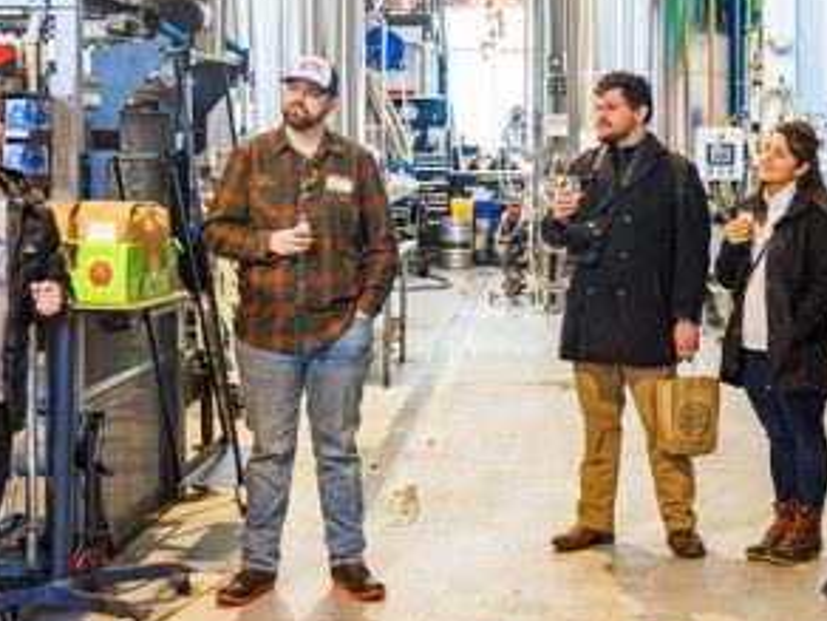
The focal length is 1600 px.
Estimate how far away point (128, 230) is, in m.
4.246
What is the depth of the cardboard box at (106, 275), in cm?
421.1
